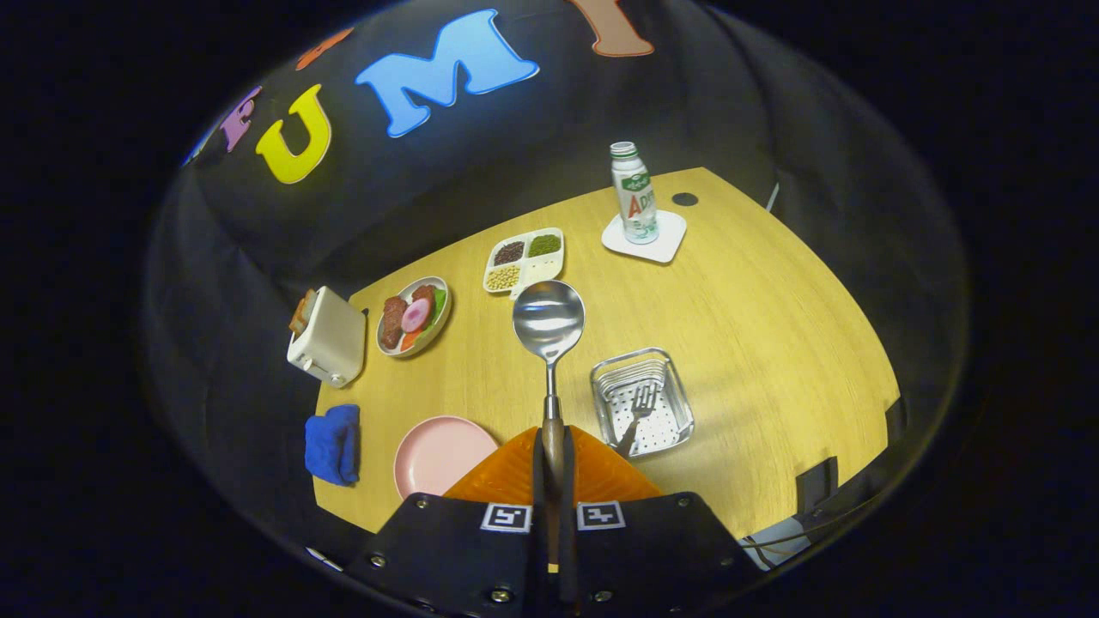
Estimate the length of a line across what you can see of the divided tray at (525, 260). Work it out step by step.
Actual span ≈ 17.9 cm
Edge pixels: (482, 282), (564, 241)
Span in the image = sqrt((564 - 482)^2 + (282 - 241)^2) = 92 px
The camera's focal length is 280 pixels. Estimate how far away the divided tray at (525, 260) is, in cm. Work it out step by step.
Distance from the camera = focal length * actual span / span in the image = 280 * 17.9 / 92 = 54.5 cm
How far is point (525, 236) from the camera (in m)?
0.58
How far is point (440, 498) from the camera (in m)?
0.07
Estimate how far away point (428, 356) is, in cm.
46.8
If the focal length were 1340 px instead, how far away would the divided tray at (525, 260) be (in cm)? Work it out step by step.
Distance from the camera = focal length * actual span / span in the image = 1340 * 17.9 / 92 = 260.7 cm
